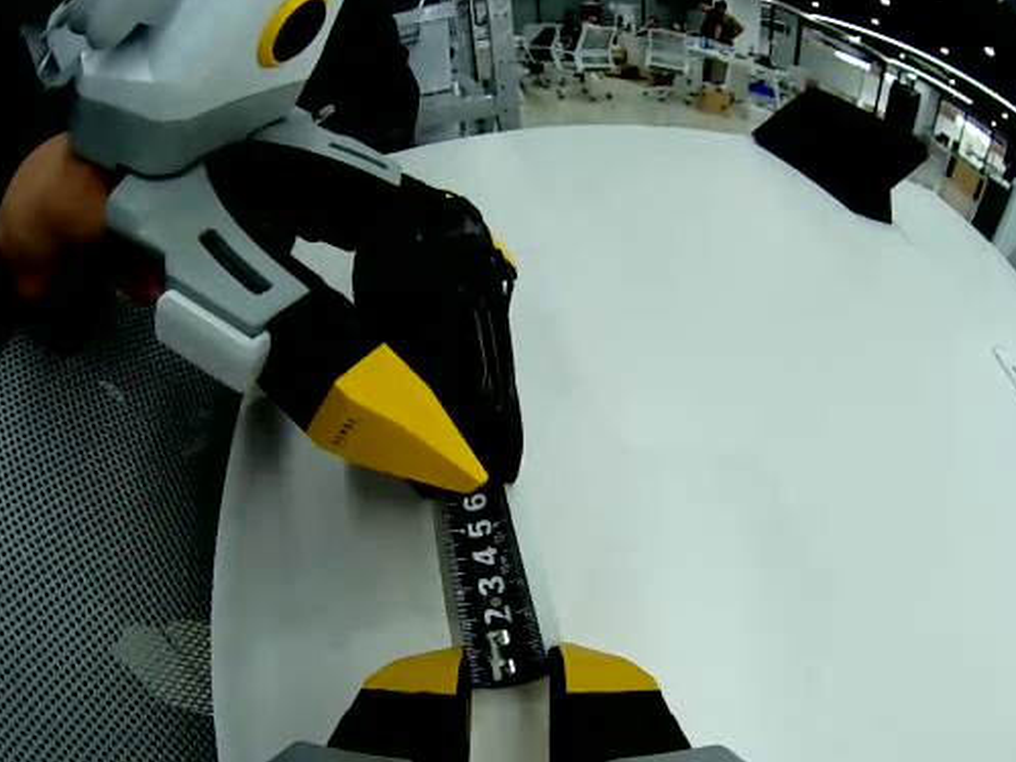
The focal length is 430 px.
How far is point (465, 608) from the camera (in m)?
0.119
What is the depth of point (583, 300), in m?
0.207
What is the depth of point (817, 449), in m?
0.152
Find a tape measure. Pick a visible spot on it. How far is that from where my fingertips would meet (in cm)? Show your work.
Where the fingertips would meet: at (523, 629), depth ≈ 12.5 cm
Tape measure: at (491, 604), depth ≈ 11.8 cm
Ahead = object depth - fingertip depth = 11.8 - 12.5 = -0.7 cm
Right of the fingertips ≈ -1.0 cm
Down from the fingertips ≈ -1.2 cm
Straight-line distance = √(ahead² + right² + down²) = √((-0.7)² + (-1.0)² + (-1.2)²) = 1.7 cm
